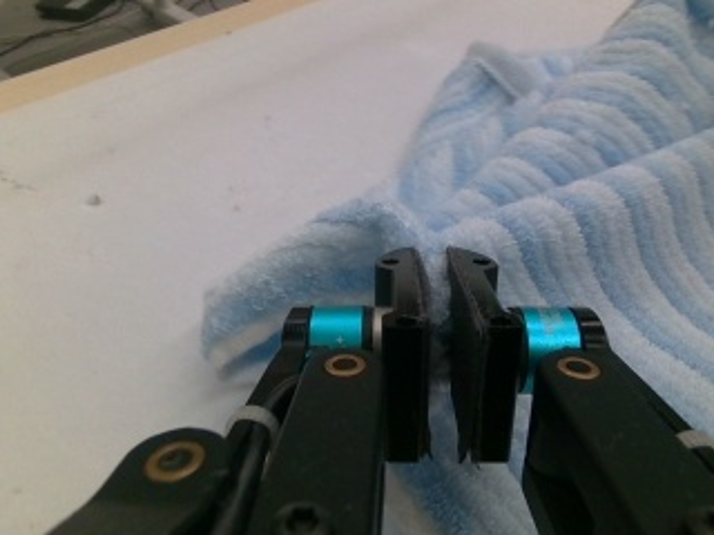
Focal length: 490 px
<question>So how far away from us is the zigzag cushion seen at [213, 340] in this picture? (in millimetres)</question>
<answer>I don't see a zigzag cushion.</answer>
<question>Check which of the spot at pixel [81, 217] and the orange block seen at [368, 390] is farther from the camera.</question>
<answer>No orange block in view, so I can't say.</answer>
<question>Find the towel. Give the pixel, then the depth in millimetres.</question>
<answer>[625, 224], 155 mm</answer>
